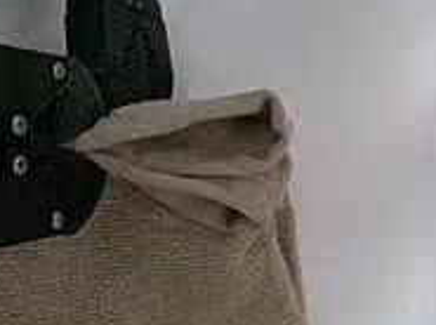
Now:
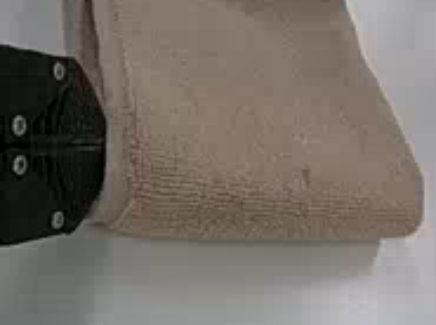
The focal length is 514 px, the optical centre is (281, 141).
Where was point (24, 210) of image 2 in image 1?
on the gripper
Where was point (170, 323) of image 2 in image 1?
out of view
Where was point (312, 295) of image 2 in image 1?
out of view
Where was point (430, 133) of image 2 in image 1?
out of view
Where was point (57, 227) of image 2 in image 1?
on the gripper
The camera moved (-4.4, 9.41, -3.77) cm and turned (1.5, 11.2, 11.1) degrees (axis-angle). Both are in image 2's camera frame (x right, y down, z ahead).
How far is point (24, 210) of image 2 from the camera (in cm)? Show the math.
In image 1: it moves with the camera, so can't triangulate
Depth ≈ 14.9 cm
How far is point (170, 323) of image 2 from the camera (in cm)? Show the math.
In image 1: out of view, so can't triangulate
Depth ≈ 19.1 cm
